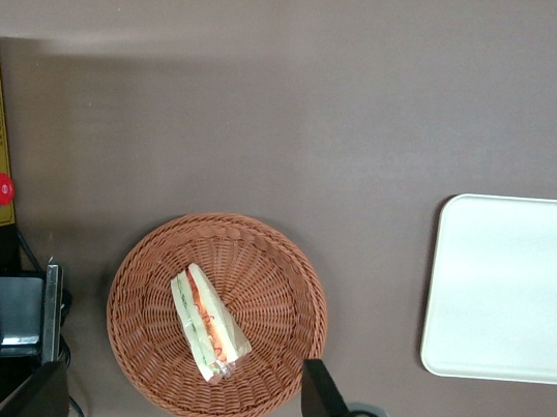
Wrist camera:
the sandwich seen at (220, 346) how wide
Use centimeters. Best guess: 6.2 cm.
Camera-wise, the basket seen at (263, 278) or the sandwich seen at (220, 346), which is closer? Looks like the sandwich.
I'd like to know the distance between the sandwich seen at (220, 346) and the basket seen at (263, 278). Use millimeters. roughly 126 mm
